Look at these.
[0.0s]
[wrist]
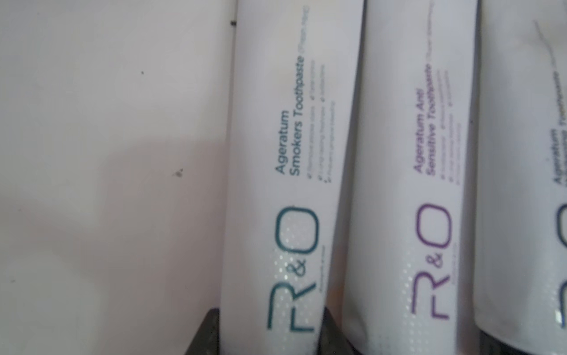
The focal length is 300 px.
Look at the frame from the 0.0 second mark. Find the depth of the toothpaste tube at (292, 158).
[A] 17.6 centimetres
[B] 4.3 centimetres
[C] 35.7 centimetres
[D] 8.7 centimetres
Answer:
D
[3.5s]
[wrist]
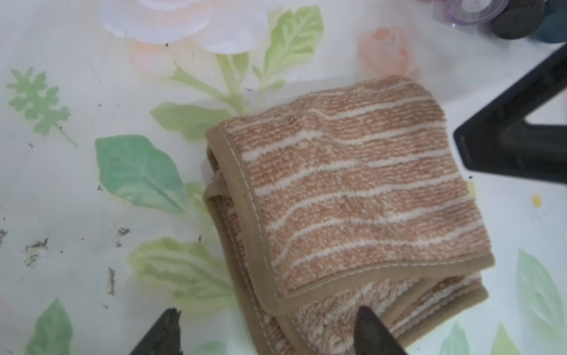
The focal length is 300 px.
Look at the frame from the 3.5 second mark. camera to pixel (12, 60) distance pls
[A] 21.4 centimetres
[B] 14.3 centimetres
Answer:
B
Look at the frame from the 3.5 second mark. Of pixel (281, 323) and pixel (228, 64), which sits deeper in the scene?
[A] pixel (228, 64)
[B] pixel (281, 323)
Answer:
A
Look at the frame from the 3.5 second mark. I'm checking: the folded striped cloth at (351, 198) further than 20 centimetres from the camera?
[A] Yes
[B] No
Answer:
B
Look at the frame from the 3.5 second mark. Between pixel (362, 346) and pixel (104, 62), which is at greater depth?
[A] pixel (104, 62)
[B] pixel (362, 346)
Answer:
A
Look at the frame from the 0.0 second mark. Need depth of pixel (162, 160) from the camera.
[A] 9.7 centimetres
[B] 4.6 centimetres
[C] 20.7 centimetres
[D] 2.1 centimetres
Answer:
A
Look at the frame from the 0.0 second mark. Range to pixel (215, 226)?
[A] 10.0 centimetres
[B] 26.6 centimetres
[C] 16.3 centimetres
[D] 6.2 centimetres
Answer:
A
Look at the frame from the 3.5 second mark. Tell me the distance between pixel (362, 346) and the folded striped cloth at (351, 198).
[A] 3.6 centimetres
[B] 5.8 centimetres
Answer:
B
